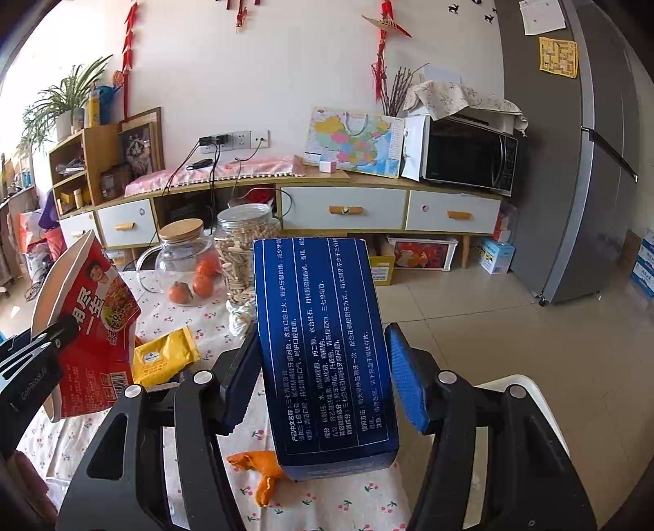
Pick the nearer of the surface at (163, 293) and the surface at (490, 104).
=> The surface at (163, 293) is closer.
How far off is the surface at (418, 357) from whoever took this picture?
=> The depth is 8.6 cm.
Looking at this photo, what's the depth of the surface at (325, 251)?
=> Approximately 12.2 cm.
